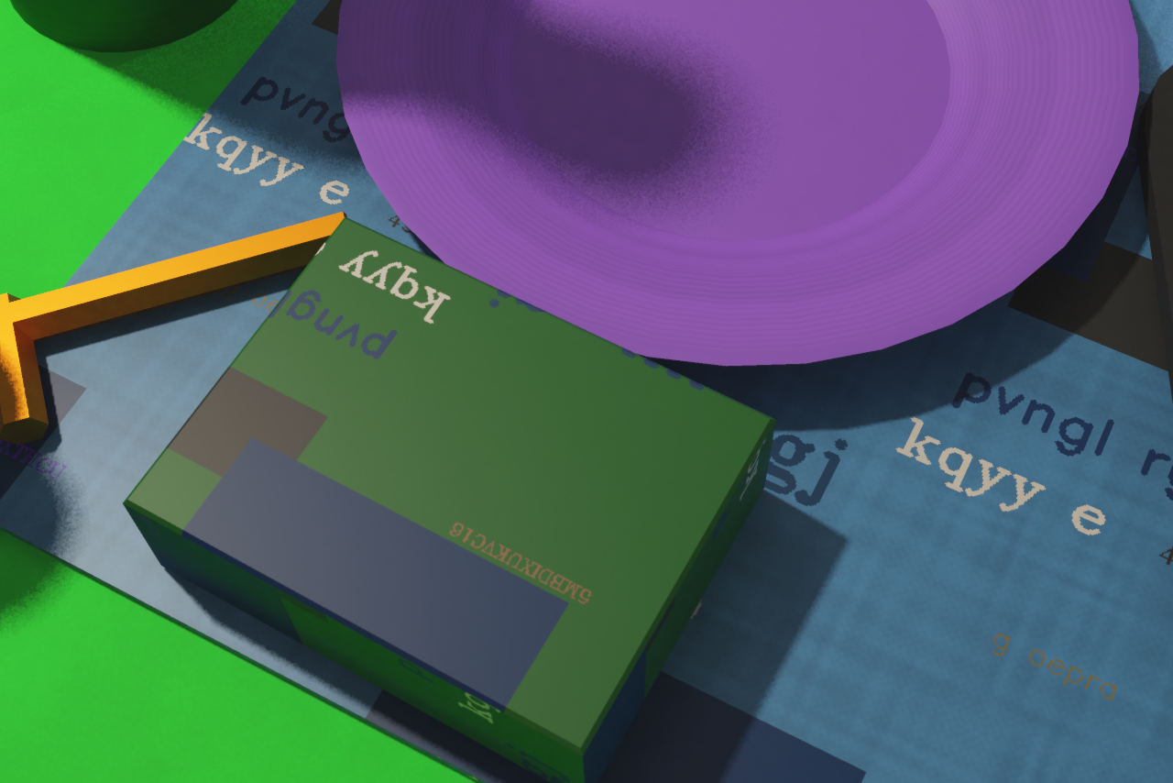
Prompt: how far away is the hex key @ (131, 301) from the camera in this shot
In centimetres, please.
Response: The image puts the hex key @ (131, 301) at a depth of 31.5cm.

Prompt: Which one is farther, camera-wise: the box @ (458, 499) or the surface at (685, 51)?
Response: Seen from the camera, of the box @ (458, 499) and the surface at (685, 51) the further one is the surface at (685, 51).

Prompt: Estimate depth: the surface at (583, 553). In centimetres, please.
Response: Along the camera's viewing axis, the surface at (583, 553) is 26.3cm out.

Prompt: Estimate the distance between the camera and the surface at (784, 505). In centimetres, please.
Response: The scene depth at the surface at (784, 505) is 29.7cm.

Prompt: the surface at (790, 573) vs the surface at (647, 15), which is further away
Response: Looking at the surface at (790, 573) and the surface at (647, 15), the one further back is the surface at (647, 15).

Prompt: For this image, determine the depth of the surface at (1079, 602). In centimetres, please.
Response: From the viewpoint of this photo, the surface at (1079, 602) is 28.7cm away.

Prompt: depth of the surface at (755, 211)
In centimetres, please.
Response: The surface at (755, 211) lies at roughly 32.5cm from the camera.

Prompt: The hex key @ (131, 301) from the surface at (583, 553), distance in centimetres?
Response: The hex key @ (131, 301) and the surface at (583, 553) sit about 11.2cm from each other.

